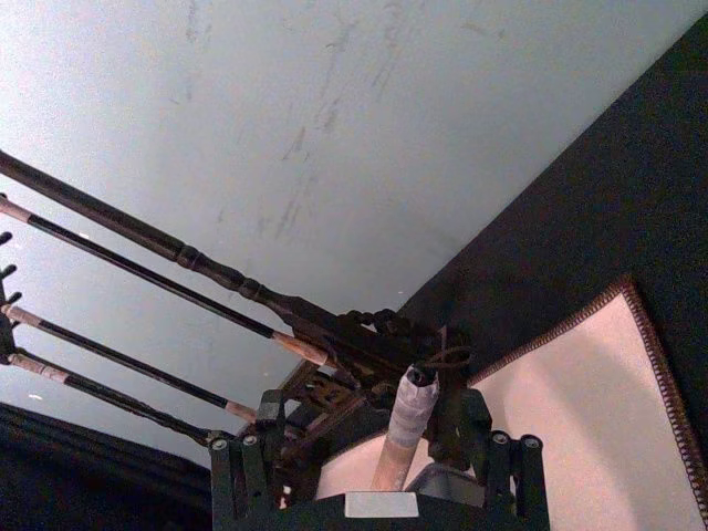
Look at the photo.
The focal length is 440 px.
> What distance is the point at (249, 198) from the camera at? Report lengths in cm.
That's 42.8cm.
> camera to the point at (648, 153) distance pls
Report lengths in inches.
Looks like 9.6in.
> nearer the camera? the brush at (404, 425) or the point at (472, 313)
It looks like the brush at (404, 425) is nearer.
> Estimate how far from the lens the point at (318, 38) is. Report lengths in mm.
Depth: 311mm.
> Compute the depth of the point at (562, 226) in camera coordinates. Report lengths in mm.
It's roughly 288mm from the lens.
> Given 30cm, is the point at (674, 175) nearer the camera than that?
yep
